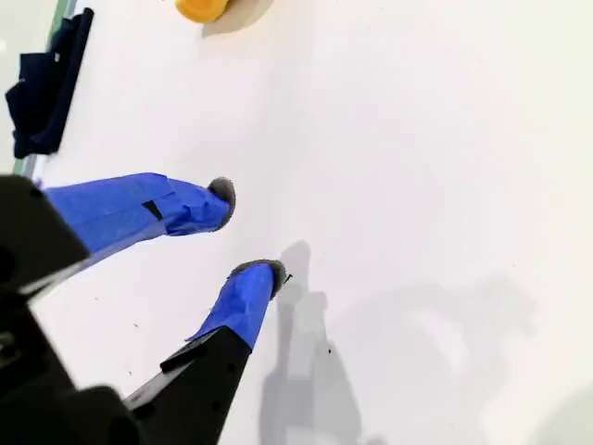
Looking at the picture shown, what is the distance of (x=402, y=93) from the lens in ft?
0.493

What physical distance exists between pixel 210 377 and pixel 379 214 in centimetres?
8.3

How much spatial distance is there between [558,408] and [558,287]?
0.029 m

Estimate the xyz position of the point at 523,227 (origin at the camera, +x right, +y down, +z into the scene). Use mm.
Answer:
(61, 2, 114)

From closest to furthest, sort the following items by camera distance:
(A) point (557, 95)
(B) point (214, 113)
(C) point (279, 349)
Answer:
(A) point (557, 95) → (C) point (279, 349) → (B) point (214, 113)

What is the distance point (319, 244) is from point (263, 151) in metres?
0.059

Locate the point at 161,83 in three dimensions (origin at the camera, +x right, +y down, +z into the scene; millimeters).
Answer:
(-94, -94, 287)

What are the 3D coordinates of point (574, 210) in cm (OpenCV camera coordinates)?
(7.0, -0.3, 10.7)

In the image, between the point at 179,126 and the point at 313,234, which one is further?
the point at 179,126

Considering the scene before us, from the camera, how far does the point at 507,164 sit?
12.1 centimetres

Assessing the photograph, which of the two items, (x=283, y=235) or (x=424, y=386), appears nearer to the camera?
(x=424, y=386)

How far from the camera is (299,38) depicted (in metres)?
0.194

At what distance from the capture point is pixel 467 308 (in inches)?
4.74

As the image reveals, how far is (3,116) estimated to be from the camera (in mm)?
610

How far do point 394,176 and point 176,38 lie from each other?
212mm

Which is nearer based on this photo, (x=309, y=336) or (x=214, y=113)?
(x=309, y=336)

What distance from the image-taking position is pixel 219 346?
0.094 meters

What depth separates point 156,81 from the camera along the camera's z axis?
0.295 meters

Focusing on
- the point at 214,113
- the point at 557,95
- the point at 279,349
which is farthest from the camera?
the point at 214,113

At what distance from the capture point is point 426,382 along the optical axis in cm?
12.4

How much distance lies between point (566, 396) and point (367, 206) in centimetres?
7.9

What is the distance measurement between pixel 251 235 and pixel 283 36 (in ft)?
0.321

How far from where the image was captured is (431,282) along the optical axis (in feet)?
0.424
